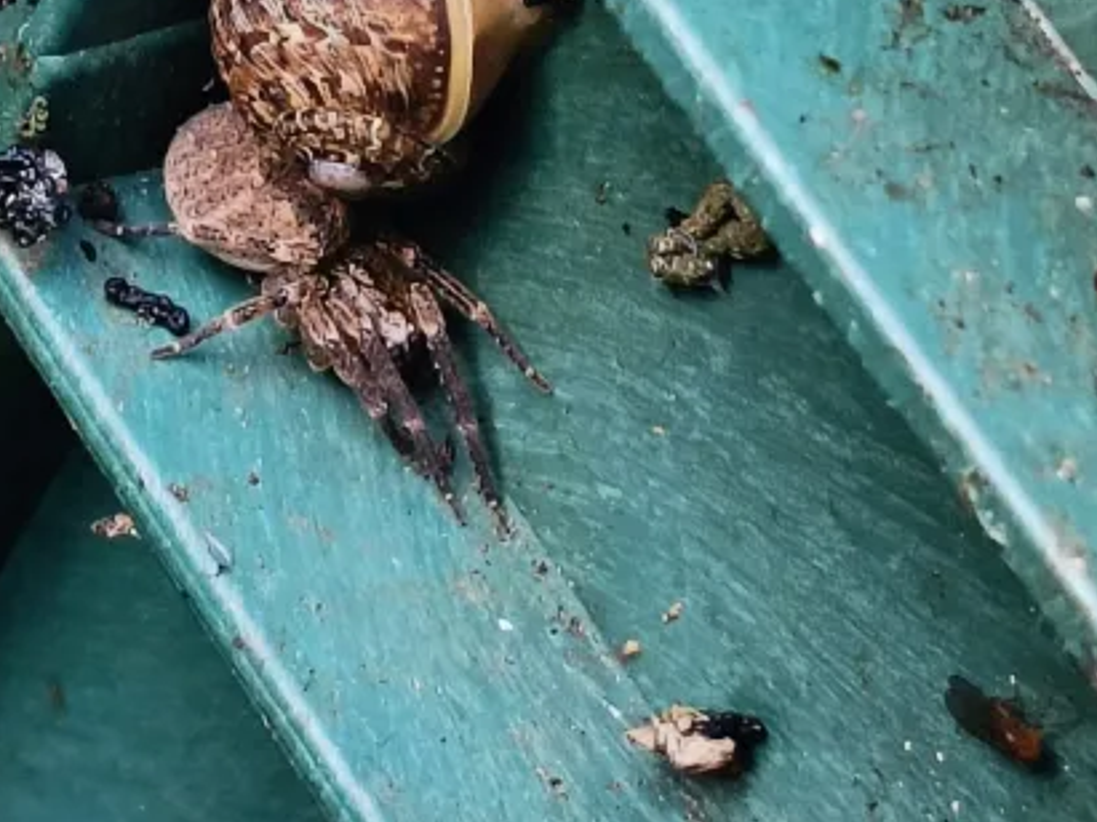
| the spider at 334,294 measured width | 16 mm |
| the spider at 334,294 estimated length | 34 mm |
